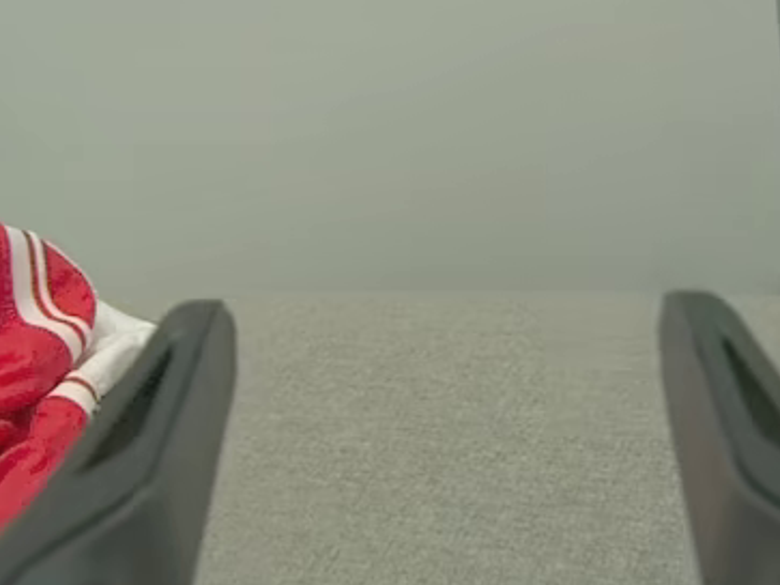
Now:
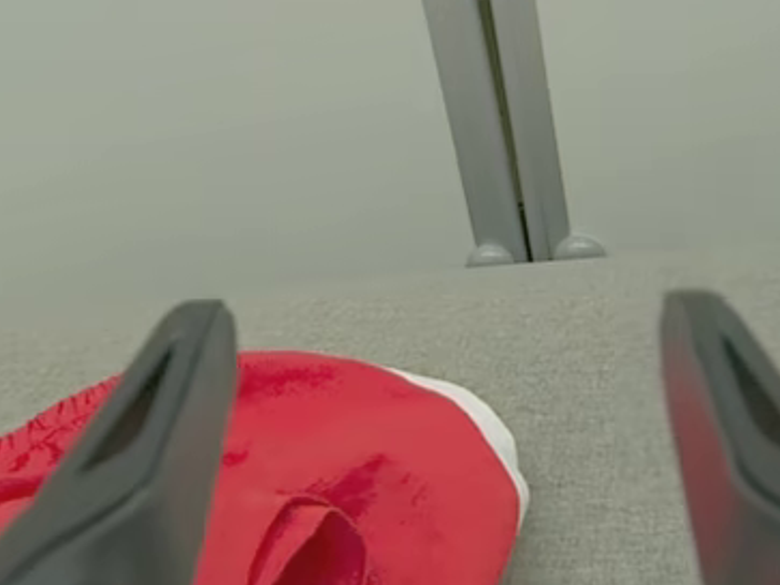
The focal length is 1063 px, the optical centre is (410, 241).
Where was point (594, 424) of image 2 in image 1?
out of view
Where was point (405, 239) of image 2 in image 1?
[718, 241]
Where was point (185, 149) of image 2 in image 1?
[484, 125]
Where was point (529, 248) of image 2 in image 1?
out of view
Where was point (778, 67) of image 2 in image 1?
out of view
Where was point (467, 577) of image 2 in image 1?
out of view
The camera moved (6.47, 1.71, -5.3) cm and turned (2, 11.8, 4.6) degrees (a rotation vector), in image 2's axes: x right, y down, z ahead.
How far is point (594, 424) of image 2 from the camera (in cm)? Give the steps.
Match in image 1: out of view, so can't triangulate
Depth ≈ 36.3 cm
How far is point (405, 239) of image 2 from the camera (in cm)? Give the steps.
Match in image 1: (718, 241)
Lens distortion: small
With the camera's turn undone = (718, 241) rotated by (-2, -11.8, -4.6) degrees = (492, 262)
Disparity in x = 492 − 405 = 87 px
Pixels from centre = 492 − 410 = 82 px
Depth = (focal length × move right − pixels from centre × move ahead) ÷ disparity = (1063 × 6.47 − 82 × (-5.3)) ÷ 87 = (6877.61 − (-434.6)) ÷ 87 = 7312.21 ÷ 87 = 84.0 cm
